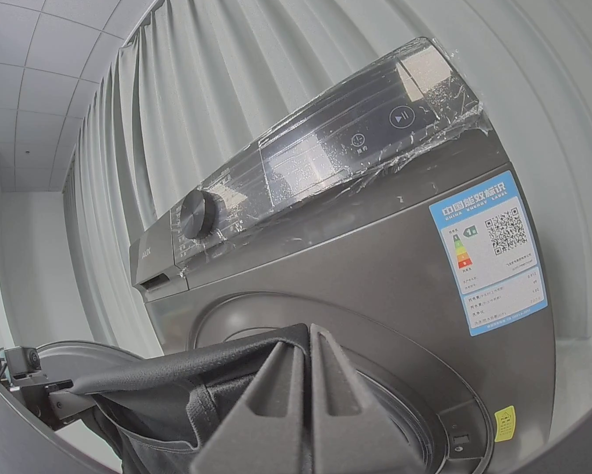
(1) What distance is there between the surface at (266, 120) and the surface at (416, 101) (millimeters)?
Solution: Roughly 786 mm.
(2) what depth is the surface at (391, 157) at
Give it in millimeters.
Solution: Roughly 148 mm.
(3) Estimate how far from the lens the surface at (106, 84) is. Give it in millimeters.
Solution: Roughly 1401 mm.
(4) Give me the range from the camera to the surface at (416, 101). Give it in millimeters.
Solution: Roughly 135 mm.
